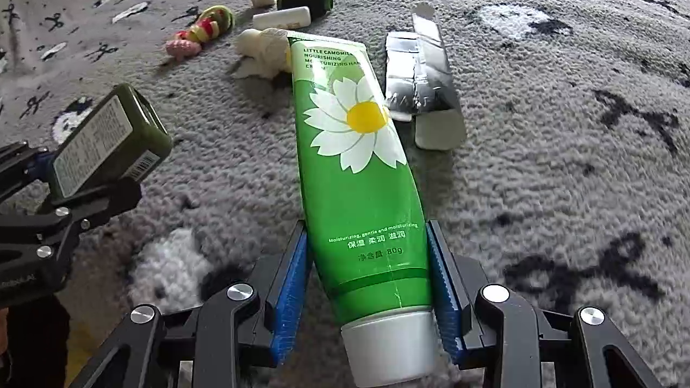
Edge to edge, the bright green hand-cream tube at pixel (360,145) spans 41 mm.
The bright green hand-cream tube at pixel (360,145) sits 131 mm from the camera.
